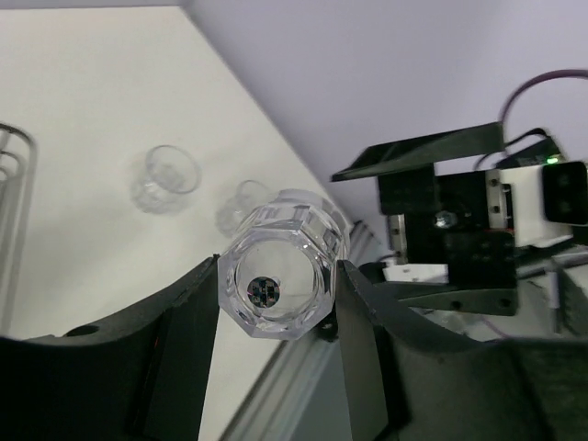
The spot at pixel (212,415) appears at a camera distance of 51 centimetres.
The direct distance between the spot at pixel (310,246) and the spot at pixel (522,50) works out to 76 centimetres.
A straight line from the spot at pixel (26,311) to the spot at pixel (164,385) would be 43 centimetres long.
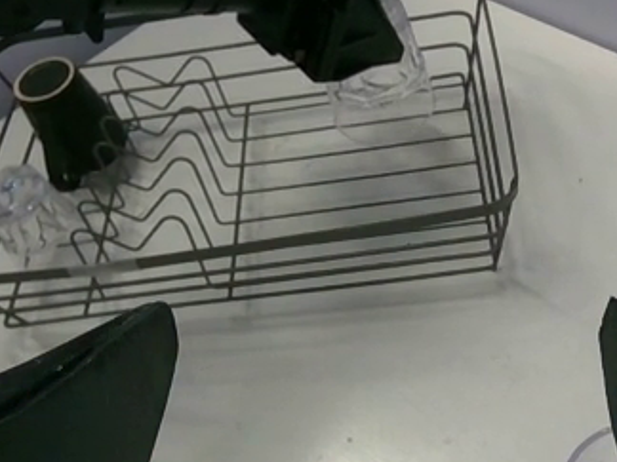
The spot at pixel (486,259) appears at a camera distance of 55 centimetres.
The direct distance between the spot at pixel (326,37) and the spot at pixel (159,153) works out to 29 centimetres.
A straight line from the spot at pixel (170,59) to the spot at pixel (562,307) would be 47 centimetres long.
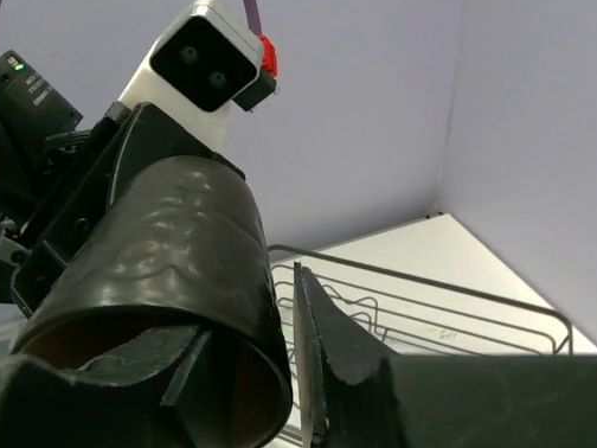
The spot at pixel (320,186) appears at a camera distance of 83 centimetres.
The direct distance between the spot at pixel (467,212) and the spot at pixel (210,263) works out to 83 centimetres.
A straight line from the spot at pixel (459,197) to the spot at pixel (320,186) would be 27 centimetres long.
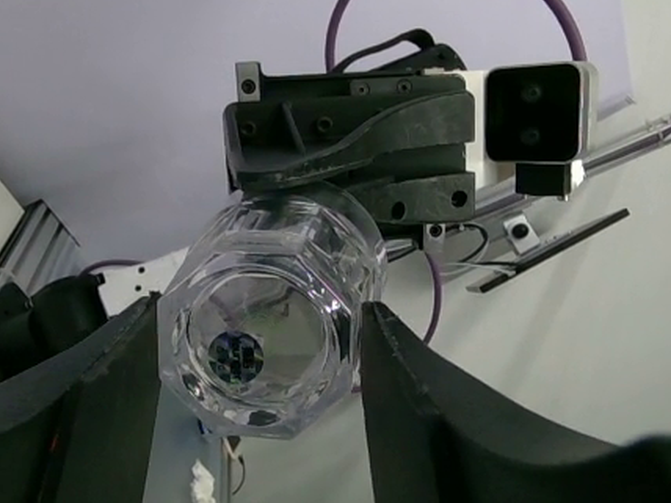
The spot at pixel (82,300) appears at a camera distance of 59 centimetres.
The direct distance between the spot at pixel (394,362) and the spot at pixel (643,268) works out to 125 centimetres.
A straight line from the spot at pixel (397,79) to the spot at pixel (281,469) would be 130 centimetres long.
